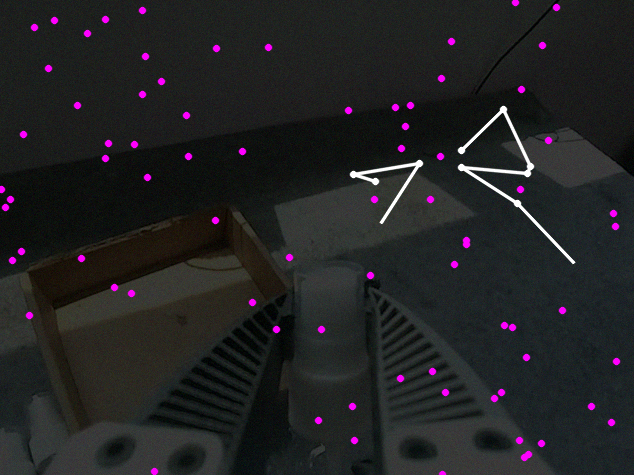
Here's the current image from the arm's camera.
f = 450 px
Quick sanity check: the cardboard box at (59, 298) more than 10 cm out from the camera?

yes

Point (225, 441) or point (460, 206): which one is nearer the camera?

Point (225, 441), I think.

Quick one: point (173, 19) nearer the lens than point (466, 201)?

yes

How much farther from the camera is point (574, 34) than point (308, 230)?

About 24.4 cm.

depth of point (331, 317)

It's about 11.7 cm away.

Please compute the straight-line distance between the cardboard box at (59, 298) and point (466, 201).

Just about 38.3 cm.

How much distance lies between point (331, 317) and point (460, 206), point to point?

Somewhere around 38.2 cm.

